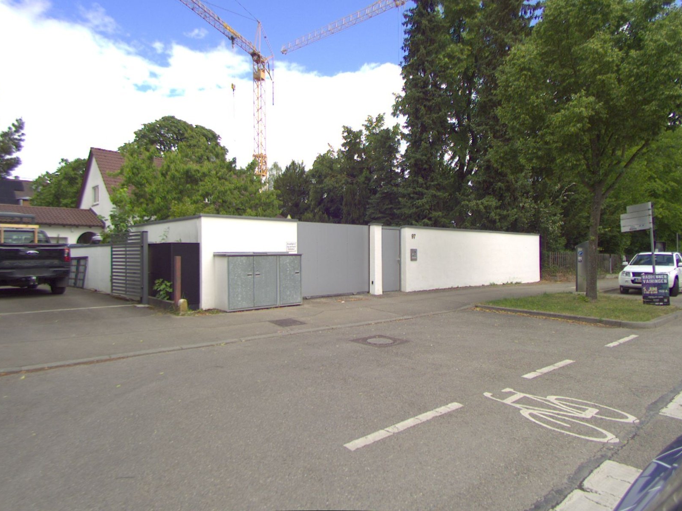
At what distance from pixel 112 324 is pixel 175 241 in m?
2.45

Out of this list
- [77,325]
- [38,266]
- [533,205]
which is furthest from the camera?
[533,205]

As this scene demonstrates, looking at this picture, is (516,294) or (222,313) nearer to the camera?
(222,313)

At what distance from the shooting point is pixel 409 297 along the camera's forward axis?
506 inches

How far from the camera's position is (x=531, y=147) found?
11.8 m

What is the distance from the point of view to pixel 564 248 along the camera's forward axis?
72.4ft

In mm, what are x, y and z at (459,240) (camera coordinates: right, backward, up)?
(4621, -16708, 550)

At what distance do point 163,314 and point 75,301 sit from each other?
3.20m

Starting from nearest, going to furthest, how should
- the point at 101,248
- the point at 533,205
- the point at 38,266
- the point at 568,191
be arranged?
the point at 38,266 → the point at 101,248 → the point at 568,191 → the point at 533,205

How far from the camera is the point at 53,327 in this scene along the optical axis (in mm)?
7088

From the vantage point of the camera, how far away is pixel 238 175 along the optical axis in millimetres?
22748

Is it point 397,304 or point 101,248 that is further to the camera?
point 101,248

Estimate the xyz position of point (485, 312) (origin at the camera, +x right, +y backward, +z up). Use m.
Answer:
(3.57, -10.65, -1.36)

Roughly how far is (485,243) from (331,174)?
1673cm

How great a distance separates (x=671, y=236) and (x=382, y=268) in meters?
32.4

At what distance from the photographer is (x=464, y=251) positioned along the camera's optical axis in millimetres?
16950

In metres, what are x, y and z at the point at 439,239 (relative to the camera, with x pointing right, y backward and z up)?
(3.64, -15.84, 0.59)

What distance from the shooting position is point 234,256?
375 inches

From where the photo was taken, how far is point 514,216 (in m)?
19.9

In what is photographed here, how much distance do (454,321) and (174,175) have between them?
12.9m

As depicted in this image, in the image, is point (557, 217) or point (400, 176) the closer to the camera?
point (557, 217)

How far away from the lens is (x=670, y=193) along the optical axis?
31.0m

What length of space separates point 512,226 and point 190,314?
64.3ft
